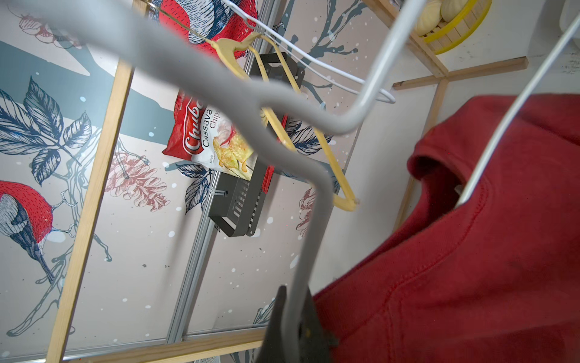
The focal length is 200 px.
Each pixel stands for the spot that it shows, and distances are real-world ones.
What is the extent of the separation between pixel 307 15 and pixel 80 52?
21.86 inches

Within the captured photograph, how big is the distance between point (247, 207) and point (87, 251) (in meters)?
0.262

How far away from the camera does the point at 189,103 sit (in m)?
0.472

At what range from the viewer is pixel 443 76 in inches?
19.27

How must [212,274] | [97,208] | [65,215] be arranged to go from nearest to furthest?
[97,208] → [65,215] → [212,274]

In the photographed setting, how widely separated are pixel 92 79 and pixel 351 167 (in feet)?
2.318

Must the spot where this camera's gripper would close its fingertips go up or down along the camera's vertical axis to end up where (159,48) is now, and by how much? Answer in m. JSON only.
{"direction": "up", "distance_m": 0.073}

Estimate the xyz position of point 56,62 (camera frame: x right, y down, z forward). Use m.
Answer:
(-0.454, -0.210, 0.397)

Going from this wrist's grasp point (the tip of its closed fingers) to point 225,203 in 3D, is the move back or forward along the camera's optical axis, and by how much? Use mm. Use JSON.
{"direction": "forward", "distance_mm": 458}

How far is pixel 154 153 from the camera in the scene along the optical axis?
507 millimetres

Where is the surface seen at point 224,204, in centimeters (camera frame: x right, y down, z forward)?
(-17.4, 6.8, 55.2)

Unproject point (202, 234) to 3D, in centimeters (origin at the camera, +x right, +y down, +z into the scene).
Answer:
(-22.8, 14.2, 53.8)

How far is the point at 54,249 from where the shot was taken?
17.96 inches

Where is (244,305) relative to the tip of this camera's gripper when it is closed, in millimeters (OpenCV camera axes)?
(-158, 377, 631)

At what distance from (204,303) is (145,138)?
494 millimetres

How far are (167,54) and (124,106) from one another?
0.243 meters

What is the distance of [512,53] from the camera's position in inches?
16.04

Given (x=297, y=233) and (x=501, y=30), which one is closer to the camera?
(x=501, y=30)

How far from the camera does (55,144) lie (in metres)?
0.423

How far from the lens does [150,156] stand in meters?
0.504

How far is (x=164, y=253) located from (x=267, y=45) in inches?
23.25

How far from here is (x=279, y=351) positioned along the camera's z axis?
0.060 m

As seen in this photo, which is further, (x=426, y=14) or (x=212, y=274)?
(x=212, y=274)

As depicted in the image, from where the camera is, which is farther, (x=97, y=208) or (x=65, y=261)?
(x=65, y=261)

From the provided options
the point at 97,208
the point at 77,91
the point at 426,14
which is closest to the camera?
the point at 97,208

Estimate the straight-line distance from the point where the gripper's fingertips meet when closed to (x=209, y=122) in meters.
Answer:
0.437

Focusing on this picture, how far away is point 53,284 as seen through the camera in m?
0.467
